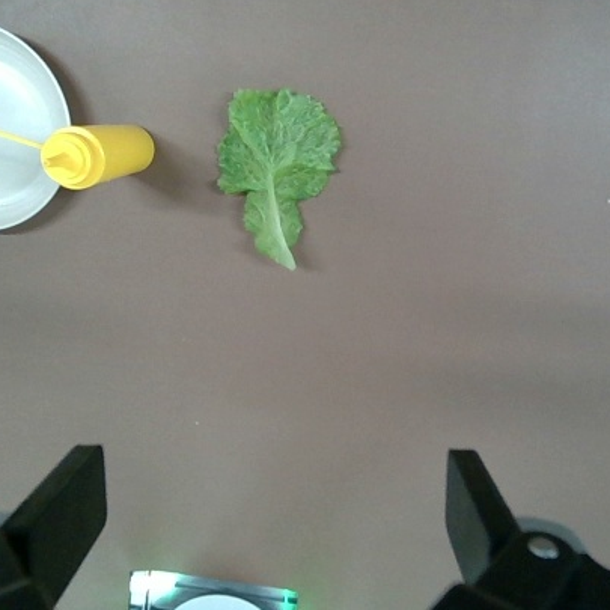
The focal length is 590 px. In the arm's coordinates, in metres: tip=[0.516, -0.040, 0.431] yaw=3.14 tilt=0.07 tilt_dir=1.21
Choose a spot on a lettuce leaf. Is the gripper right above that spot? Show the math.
Lettuce leaf: at (280, 142)
Where the gripper would land: (315, 232)
Gap right in the image ~ -0.032 m
Gap up in the image ~ 0.090 m
Image right, in the arm's axes = (cos(yaw), sin(yaw)) = (cos(3.14), sin(3.14)) = (-1.000, 0.002)
Image up, in the arm's axes = (-sin(yaw), cos(yaw)) = (-0.002, -1.000)
Move = gap right * image right + gap up * image up = -0.032 * (-1.000, 0.002) + 0.090 * (-0.002, -1.000) = (0.032, -0.090) m
Target = tip + move = (0.516, -0.040) + (0.032, -0.090) = (0.548, -0.130) m
Distance to move = sqrt(0.032**2 + (-0.090)**2) = 0.096 m
Lined up (within 0.02 m)? 0.096 >= 0.02, so no
